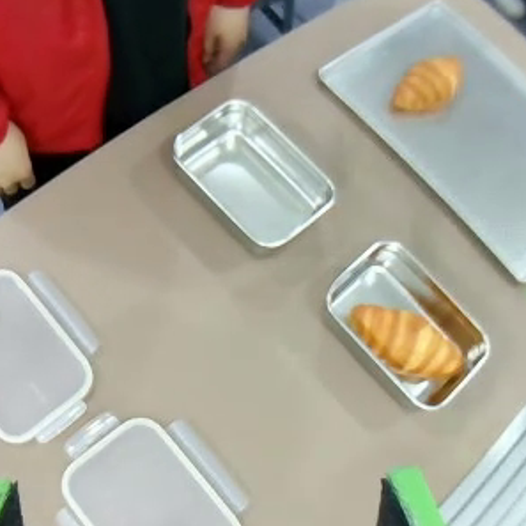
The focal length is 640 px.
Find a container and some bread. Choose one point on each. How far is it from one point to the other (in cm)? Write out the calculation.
Container: at (247, 170), depth ~ 80.0 cm
Bread: at (417, 351), depth ~ 69.6 cm
Offset across the image ~ 29.0 cm
Depth offset = 80.0 - 69.6 = 10.4 cm
Straight-line distance = sqrt(offset across the image**2 + depth offset**2) = sqrt(29.0**2 + 10.4**2) = 30.8 cm
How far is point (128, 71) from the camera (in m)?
0.741
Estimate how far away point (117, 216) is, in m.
0.767
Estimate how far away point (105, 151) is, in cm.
79.3
